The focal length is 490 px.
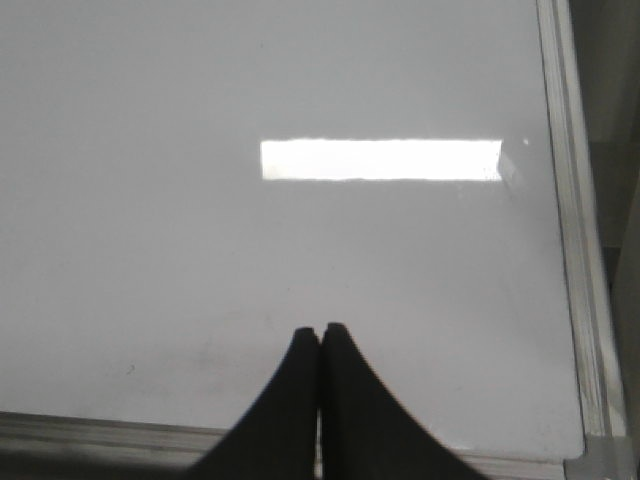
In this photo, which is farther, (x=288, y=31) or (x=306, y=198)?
(x=288, y=31)

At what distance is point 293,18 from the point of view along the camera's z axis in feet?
1.064

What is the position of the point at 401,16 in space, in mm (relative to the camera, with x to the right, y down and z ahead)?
(50, -138, 319)

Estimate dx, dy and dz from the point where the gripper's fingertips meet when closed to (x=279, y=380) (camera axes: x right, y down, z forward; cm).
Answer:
(-0.9, -0.5, -2.9)

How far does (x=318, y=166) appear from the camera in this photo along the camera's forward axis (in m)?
0.289

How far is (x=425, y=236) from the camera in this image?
0.271 m

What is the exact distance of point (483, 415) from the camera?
23.7 centimetres

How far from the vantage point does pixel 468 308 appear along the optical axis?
0.839 ft

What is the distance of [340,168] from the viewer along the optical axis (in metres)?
0.288

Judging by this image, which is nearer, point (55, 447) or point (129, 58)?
point (55, 447)

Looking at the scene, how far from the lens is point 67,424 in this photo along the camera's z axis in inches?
9.65

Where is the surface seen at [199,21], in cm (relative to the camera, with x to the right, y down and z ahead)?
(-8.3, -13.8, 32.8)

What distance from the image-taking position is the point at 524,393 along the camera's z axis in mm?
240

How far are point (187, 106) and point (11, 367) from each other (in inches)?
6.89

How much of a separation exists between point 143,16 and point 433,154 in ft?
0.704

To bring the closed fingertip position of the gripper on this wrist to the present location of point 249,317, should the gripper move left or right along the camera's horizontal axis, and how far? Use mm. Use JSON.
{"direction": "left", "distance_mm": 40}

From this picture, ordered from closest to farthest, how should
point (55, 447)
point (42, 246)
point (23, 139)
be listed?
point (55, 447), point (42, 246), point (23, 139)

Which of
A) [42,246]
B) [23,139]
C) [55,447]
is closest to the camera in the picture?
[55,447]

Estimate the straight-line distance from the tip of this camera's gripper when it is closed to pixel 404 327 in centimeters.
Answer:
14.4

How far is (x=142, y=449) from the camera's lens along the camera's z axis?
0.774ft

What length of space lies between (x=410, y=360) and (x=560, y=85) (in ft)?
0.610

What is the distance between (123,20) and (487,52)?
0.784ft

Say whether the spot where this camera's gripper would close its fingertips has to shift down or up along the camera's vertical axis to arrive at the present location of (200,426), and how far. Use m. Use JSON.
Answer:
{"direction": "down", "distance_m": 0.065}

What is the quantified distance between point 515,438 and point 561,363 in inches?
1.71

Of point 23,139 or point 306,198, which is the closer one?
point 306,198

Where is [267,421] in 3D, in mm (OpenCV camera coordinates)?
(-9, 29, 75)

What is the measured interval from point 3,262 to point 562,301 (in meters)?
0.305
